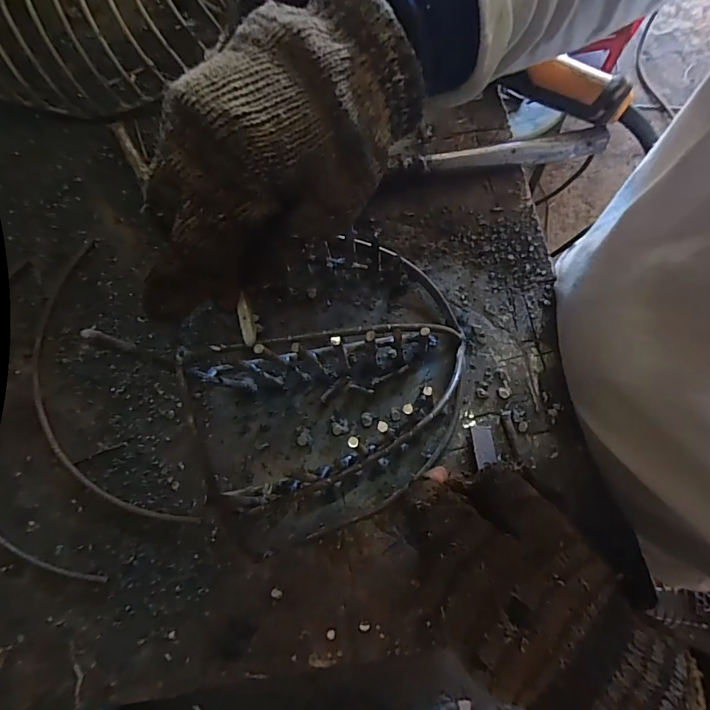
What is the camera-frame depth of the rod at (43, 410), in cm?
34.1
